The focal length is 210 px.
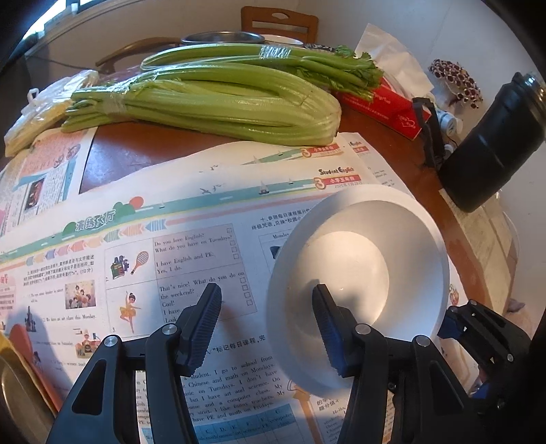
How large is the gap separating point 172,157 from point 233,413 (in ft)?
0.70

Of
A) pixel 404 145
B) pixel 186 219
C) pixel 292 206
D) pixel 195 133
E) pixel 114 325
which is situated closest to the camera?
pixel 114 325

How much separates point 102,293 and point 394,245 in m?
0.20

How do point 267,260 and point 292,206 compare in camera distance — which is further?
point 292,206

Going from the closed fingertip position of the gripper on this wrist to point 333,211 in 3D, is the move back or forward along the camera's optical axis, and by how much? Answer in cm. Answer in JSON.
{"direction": "back", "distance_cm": 4.0}

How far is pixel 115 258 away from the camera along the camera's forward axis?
126mm

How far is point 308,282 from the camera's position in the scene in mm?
122

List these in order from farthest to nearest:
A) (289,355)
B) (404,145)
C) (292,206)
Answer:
(404,145), (292,206), (289,355)

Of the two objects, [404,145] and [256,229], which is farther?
[404,145]

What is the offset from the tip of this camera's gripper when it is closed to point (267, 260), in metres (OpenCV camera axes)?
(-0.001, -0.016, 0.016)

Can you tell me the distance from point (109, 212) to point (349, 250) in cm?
19.1

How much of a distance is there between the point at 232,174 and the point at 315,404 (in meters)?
0.19

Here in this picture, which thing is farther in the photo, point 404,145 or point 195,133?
point 404,145

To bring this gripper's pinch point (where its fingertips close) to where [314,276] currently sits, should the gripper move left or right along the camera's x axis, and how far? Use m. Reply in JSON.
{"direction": "right", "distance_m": 0.028}

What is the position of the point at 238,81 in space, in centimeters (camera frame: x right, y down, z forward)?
(-3.1, -15.2, 16.9)

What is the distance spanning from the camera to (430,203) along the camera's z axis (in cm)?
22.0

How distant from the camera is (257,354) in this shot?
11.6cm

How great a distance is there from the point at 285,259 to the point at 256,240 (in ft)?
0.23

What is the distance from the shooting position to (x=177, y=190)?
0.527 feet

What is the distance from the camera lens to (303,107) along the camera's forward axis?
172 mm

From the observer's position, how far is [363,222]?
0.390 ft

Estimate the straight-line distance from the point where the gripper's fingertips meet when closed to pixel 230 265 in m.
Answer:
0.03

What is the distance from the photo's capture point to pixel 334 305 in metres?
0.09

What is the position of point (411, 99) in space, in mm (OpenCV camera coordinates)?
(226, -213, 225)

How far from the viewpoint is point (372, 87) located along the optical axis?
0.601 ft

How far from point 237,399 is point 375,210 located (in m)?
0.14

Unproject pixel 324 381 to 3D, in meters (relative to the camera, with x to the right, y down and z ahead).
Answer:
(0.027, 0.072, 0.082)
